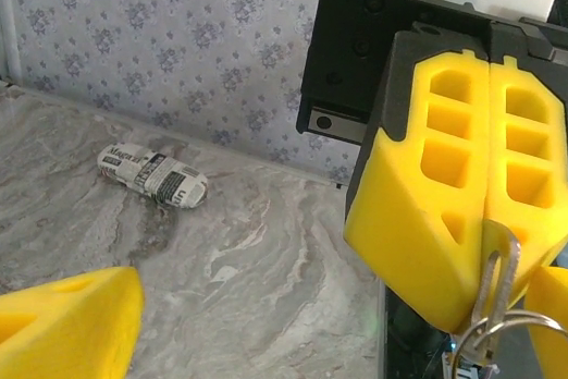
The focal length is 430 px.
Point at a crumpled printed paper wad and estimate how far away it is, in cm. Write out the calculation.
Pixel: (152, 175)
Endpoints: (102, 152), (204, 197)
Size in pixels = √((204 - 102)² + (197 - 152)²) = 111 px
Actual size ≈ 16.1 cm
Depth = focal length · actual size / size in pixels = 430 · 16.1 / 111 = 62.4 cm
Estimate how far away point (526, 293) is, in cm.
9.2
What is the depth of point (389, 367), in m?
0.485
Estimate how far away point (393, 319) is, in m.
0.521
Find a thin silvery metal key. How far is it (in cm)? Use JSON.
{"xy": [497, 266], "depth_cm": 7.6}
